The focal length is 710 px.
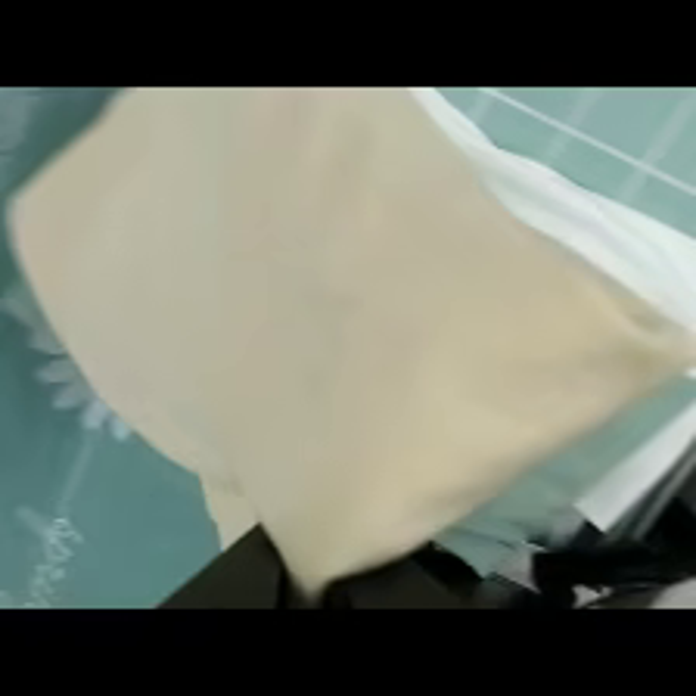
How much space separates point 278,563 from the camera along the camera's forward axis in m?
0.156

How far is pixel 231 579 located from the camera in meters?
0.143
